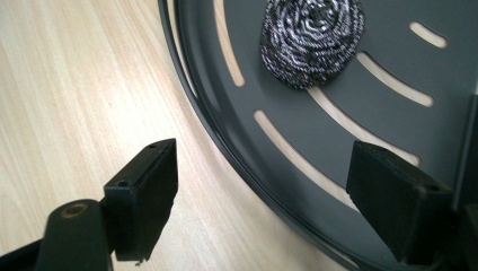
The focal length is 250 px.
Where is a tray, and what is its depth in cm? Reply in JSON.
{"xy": [372, 113], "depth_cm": 16.1}
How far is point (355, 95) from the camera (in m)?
0.164
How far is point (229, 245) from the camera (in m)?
0.162
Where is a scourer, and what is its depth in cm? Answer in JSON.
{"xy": [312, 43], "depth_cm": 13.2}
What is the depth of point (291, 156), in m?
0.165
